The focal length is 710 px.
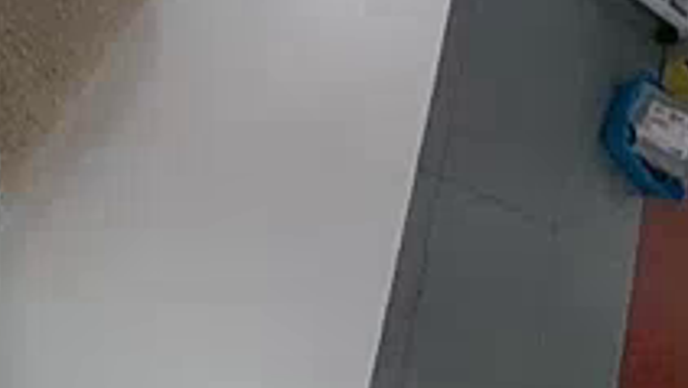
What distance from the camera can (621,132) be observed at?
74.94 inches

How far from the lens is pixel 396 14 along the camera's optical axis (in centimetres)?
37.9

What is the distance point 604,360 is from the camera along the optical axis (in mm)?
1927

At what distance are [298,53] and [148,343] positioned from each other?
151 mm

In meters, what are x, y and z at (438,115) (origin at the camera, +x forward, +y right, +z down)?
(1.550, 0.193, -0.168)

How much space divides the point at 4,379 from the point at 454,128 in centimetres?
139.8

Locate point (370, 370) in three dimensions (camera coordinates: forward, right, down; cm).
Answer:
(36.1, 1.1, 8.7)

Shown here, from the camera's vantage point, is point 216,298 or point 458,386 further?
point 458,386

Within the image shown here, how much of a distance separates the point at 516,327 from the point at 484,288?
5.74 inches

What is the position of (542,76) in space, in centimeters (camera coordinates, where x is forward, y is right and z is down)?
(178.4, 46.7, -28.4)

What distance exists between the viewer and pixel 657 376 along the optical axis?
2.090m

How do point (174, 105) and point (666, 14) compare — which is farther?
point (666, 14)

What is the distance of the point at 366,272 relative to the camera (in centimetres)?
36.1

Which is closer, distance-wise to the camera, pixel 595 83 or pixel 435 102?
pixel 435 102

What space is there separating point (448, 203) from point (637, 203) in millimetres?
731

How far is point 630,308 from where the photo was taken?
6.597 feet

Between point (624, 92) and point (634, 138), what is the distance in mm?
122

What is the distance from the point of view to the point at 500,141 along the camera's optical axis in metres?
1.679

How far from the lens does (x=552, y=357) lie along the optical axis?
5.867 feet

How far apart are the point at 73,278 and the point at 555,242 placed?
1.659 metres

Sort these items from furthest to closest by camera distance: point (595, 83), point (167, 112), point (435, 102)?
point (595, 83) → point (435, 102) → point (167, 112)

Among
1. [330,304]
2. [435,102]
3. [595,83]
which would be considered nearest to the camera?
[330,304]

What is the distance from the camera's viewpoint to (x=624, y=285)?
6.532ft
